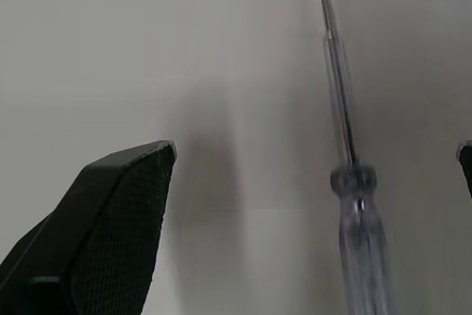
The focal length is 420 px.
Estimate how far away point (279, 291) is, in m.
0.11
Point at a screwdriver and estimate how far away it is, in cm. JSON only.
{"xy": [352, 179], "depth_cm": 11.6}
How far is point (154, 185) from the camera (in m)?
0.09
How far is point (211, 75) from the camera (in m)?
0.12
